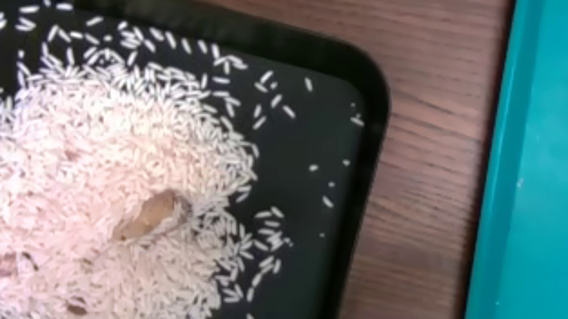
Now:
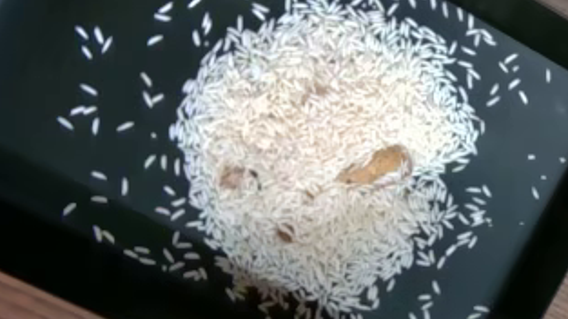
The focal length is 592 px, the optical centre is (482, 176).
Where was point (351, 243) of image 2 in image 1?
[149, 299]
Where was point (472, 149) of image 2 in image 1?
[251, 175]
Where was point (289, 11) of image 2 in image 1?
[24, 86]
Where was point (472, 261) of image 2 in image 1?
[281, 285]
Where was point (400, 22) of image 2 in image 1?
[143, 69]
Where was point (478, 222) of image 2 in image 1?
[277, 244]
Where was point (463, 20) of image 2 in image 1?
[208, 52]
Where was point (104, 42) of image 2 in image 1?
out of view
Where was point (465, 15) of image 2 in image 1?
[208, 46]
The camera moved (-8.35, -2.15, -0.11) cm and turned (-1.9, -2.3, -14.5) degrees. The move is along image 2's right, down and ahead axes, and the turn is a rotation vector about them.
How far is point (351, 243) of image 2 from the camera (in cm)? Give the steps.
Match in image 1: (149, 299)
Lens distortion: small
Without the rotation = (149, 299) rotated by (1.9, 2.3, 14.5) degrees = (164, 195)
Parallax in x = 164 - 351 = -187 px
Pixels from centre = 164 - 482 = -318 px
Depth = (focal length * move right - pixels from centre * move ahead) / parallax = (592 * (-8.35) - (-318) * (-0.11)) / (-187) = (-4943.2 - 34.98) / (-187) = -4978.18 / (-187) = 26.6 cm
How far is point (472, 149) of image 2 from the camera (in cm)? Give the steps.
Match in image 1: (251, 175)
Lens distortion: small
Without the rotation = (251, 175) rotated by (1.9, 2.3, 14.5) degrees = (287, 102)
Parallax in x = 287 - 472 = -185 px
Pixels from centre = 287 - 482 = -195 px
Depth = (focal length * move right - pixels from centre * move ahead) / parallax = (592 * (-8.35) - (-195) * (-0.11)) / (-185) = (-4943.2 - 21.45) / (-185) = -4964.65 / (-185) = 26.8 cm
